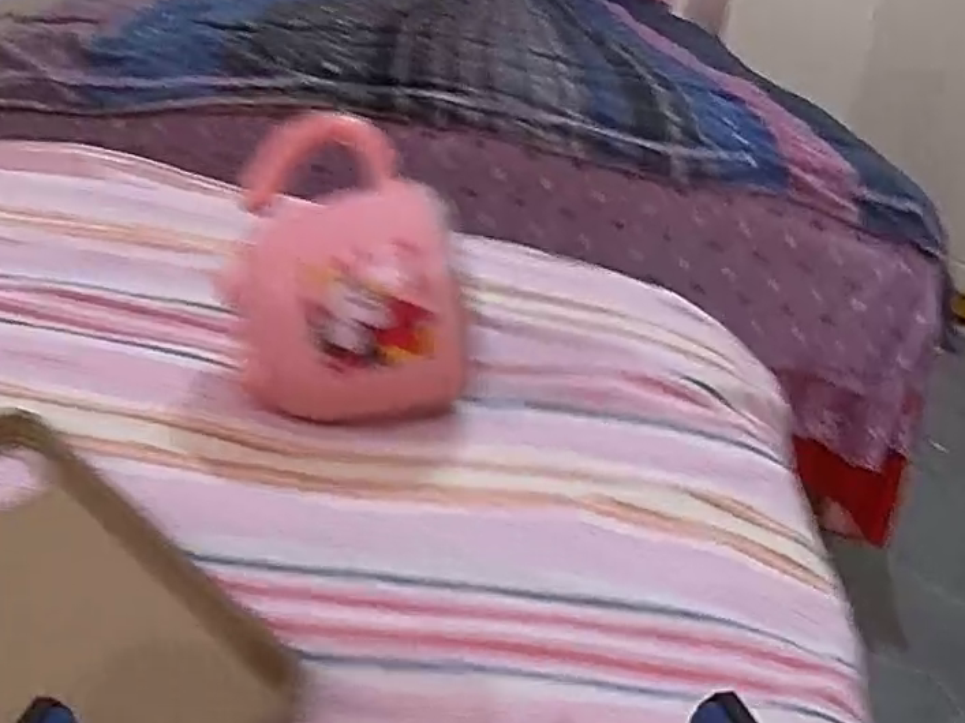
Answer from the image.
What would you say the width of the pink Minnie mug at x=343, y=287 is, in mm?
73mm

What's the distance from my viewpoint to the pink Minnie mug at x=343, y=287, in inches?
9.8in

